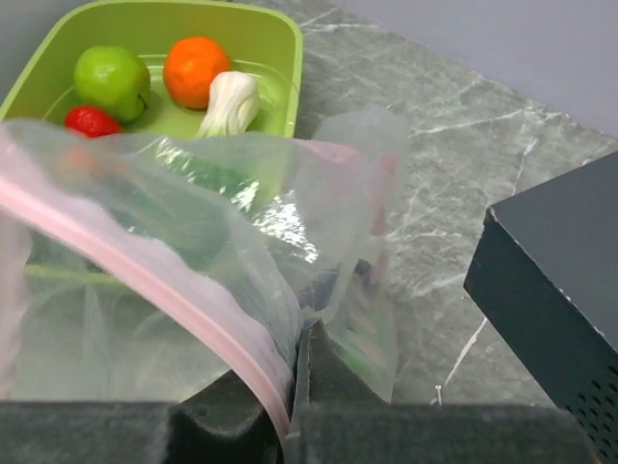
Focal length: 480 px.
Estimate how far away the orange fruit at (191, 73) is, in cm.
53.5
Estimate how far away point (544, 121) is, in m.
0.57
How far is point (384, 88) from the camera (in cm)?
59.2
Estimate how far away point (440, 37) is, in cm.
61.0
